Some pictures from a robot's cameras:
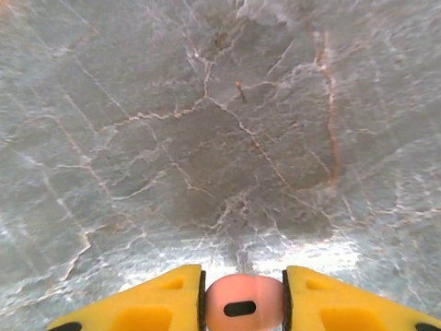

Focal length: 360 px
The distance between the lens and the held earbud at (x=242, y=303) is 9 cm.
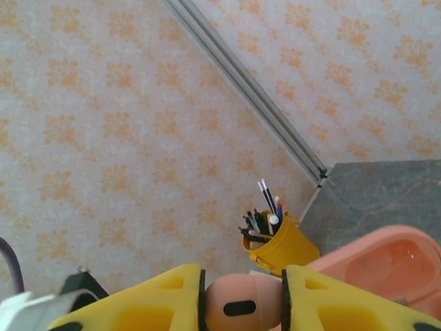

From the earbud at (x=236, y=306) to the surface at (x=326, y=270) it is 4 cm.
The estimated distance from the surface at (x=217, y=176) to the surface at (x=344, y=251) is 65 cm.
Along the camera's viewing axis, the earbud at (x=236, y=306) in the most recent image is 9 cm out.
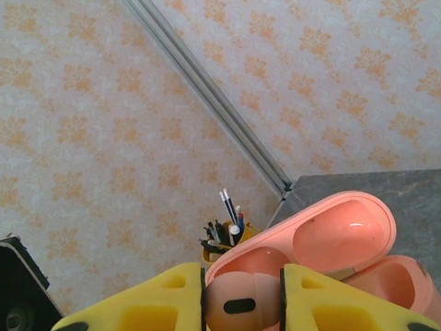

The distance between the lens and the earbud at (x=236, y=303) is 8 cm.
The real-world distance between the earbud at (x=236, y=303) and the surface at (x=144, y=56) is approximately 69 cm.
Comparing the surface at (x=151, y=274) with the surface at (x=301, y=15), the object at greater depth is the surface at (x=151, y=274).
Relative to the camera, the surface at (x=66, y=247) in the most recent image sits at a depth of 62 cm.
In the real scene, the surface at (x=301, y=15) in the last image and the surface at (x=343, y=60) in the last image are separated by 9 cm, point to point.
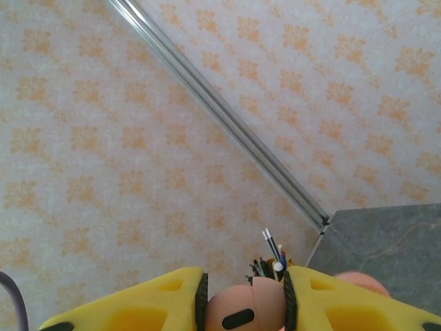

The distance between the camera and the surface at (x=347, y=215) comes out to 83 cm.
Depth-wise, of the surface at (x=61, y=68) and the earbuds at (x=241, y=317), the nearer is the earbuds at (x=241, y=317).
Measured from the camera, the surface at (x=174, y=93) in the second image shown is 71 cm away.
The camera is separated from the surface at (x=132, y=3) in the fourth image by 76 cm.
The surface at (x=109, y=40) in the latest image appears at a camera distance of 75 cm.
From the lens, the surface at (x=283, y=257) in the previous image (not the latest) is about 11 cm away.
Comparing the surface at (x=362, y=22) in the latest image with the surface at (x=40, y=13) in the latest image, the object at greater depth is the surface at (x=40, y=13) in the latest image.
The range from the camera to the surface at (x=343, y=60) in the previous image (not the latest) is 54 cm.
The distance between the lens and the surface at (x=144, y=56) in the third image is 71 cm.
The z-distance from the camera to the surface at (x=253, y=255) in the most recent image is 83 cm.
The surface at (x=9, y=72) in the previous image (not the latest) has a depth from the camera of 58 cm.
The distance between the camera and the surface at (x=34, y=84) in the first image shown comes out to 10 cm.
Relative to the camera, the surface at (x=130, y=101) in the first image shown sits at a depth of 10 cm.
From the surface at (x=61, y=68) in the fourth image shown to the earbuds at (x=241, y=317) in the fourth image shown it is 72 cm.
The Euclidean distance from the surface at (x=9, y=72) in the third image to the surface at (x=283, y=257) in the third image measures 62 cm.
